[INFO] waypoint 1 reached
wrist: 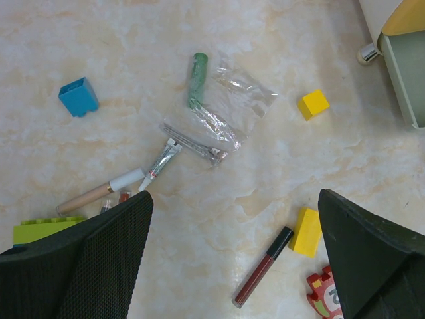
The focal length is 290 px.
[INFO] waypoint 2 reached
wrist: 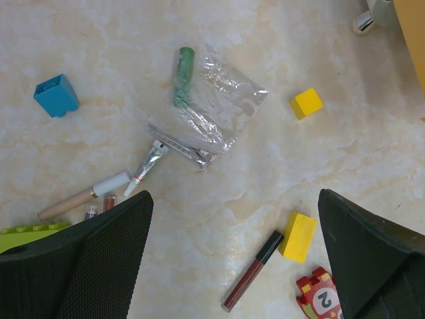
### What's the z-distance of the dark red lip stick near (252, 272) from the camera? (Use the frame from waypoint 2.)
0.317 m

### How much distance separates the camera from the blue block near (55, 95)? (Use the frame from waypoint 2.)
0.304 m

